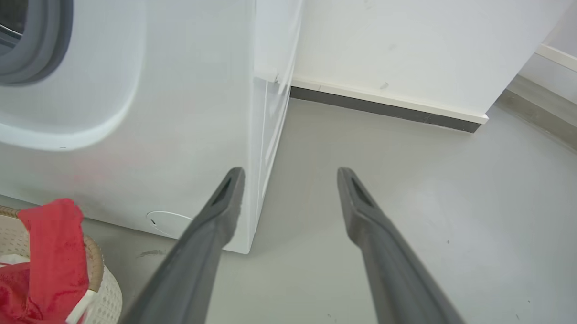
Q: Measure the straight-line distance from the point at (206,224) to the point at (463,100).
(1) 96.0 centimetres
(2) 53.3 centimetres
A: (1)
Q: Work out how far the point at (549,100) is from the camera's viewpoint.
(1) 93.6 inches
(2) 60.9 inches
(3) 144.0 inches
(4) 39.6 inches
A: (4)
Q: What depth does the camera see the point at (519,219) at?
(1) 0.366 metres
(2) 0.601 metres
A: (2)
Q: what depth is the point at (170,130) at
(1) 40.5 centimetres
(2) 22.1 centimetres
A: (2)
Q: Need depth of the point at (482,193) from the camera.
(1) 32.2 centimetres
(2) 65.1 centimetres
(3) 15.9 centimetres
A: (2)
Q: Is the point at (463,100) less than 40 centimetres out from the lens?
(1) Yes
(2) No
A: (2)
